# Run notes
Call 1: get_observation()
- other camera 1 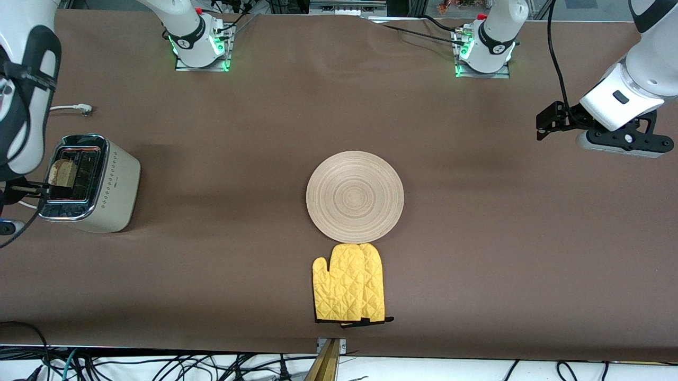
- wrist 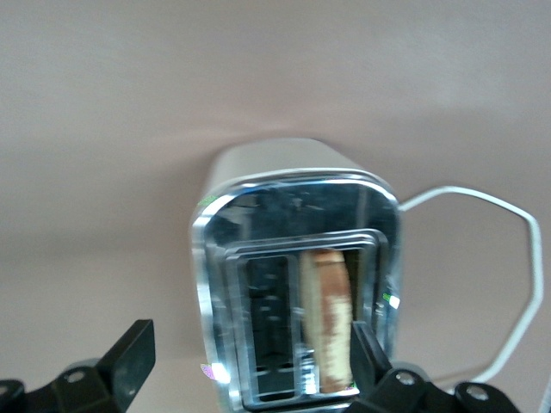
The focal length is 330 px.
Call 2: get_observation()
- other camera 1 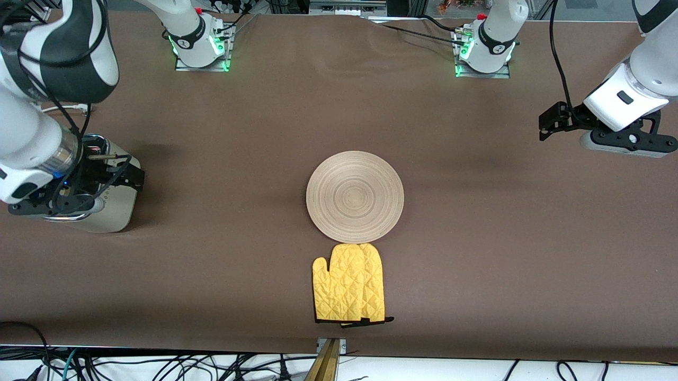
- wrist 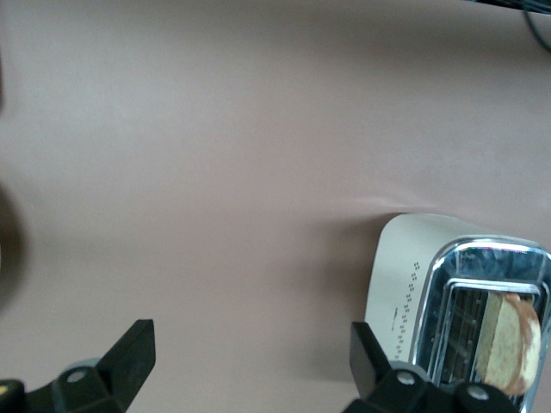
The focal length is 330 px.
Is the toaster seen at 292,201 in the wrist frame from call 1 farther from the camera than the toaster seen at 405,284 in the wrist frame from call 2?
No
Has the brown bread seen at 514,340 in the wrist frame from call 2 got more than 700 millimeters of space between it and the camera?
No
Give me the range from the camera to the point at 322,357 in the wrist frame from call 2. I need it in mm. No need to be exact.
552 millimeters
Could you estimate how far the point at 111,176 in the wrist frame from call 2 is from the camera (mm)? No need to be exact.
491 millimeters
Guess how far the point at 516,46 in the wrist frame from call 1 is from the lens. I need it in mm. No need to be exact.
381 millimeters
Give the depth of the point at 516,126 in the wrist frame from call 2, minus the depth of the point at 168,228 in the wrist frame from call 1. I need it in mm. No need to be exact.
107 millimeters
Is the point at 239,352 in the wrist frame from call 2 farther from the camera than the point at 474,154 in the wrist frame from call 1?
Yes
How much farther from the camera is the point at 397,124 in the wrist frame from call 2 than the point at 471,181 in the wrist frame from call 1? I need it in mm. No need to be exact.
71 millimeters
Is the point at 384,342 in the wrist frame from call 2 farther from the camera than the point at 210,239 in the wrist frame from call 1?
Yes
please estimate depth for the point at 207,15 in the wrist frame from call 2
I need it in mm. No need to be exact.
466 millimeters
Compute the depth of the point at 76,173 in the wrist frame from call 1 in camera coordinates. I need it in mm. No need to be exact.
372 millimeters
